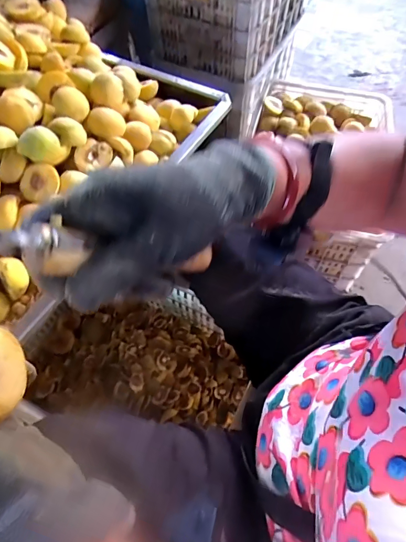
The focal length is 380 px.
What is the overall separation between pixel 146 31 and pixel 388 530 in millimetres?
1275

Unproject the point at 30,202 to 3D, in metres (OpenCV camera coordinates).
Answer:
(-0.265, -0.107, 0.582)

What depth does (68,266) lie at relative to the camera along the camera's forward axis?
0.191 meters

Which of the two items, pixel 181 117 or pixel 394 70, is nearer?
pixel 181 117

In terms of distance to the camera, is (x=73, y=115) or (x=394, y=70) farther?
(x=394, y=70)

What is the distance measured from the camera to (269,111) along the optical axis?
102.0 cm

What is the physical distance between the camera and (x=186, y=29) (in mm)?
1034

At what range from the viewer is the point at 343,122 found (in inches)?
43.96

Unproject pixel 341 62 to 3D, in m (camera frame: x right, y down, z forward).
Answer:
(0.764, -1.144, 1.979)

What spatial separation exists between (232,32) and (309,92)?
1.079 feet

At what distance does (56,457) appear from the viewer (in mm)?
225

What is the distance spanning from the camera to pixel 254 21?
0.973 metres

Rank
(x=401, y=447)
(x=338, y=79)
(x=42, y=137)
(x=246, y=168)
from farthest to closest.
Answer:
(x=338, y=79)
(x=42, y=137)
(x=401, y=447)
(x=246, y=168)

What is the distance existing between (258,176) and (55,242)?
0.121 metres

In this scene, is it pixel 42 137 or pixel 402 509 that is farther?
pixel 42 137

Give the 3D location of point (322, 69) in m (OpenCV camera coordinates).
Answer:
(0.627, -1.059, 1.893)

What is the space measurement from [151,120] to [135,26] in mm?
648

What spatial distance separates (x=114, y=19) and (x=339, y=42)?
1.553m

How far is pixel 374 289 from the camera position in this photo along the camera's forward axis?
1.086 meters

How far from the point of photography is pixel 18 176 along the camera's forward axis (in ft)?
1.890

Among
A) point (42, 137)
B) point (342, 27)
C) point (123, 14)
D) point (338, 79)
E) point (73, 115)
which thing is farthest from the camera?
point (342, 27)

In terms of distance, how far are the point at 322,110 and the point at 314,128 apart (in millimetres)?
106

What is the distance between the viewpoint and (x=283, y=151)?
0.858ft
